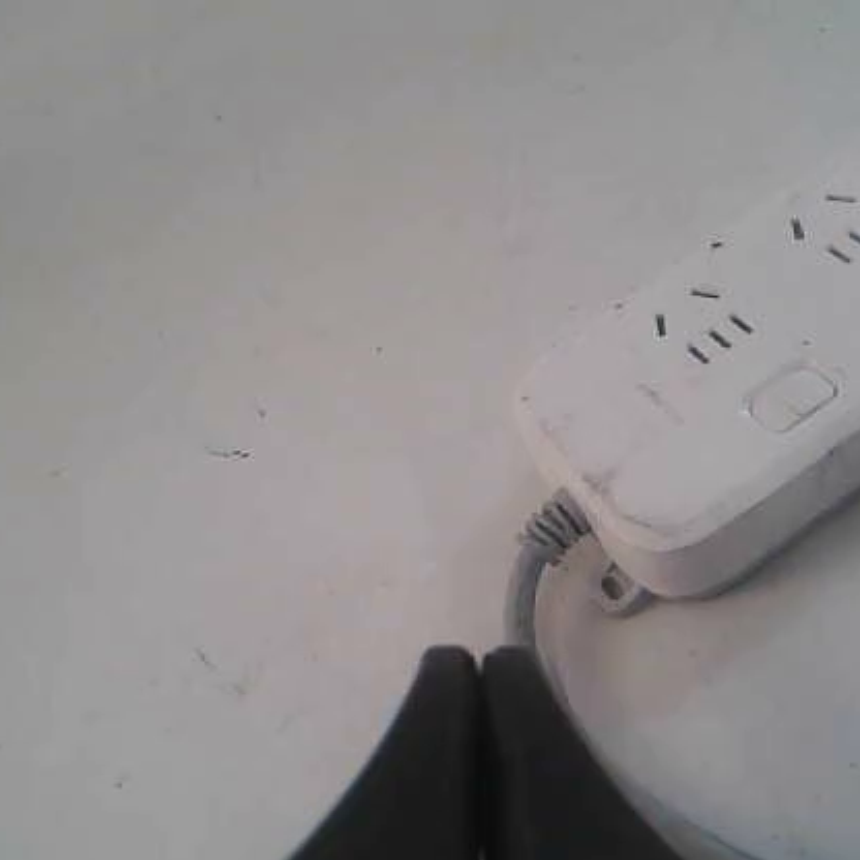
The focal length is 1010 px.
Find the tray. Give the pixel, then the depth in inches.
not in view
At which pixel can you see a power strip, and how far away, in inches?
(840, 311), 8.8 inches
